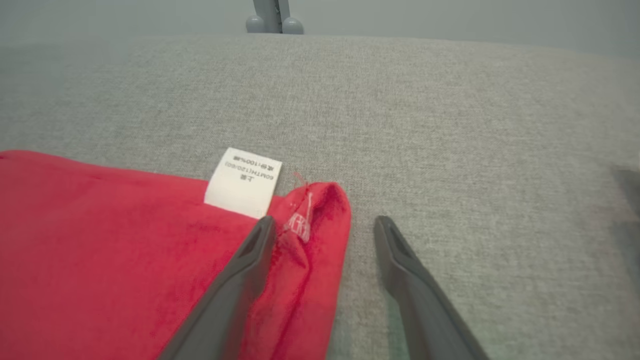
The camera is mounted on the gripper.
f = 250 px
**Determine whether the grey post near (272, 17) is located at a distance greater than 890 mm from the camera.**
No

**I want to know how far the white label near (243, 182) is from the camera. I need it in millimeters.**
Depth: 106 mm.

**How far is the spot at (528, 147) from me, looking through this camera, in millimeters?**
Maybe 123 mm.

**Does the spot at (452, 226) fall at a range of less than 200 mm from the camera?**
Yes

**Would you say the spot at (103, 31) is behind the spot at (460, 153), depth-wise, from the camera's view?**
Yes

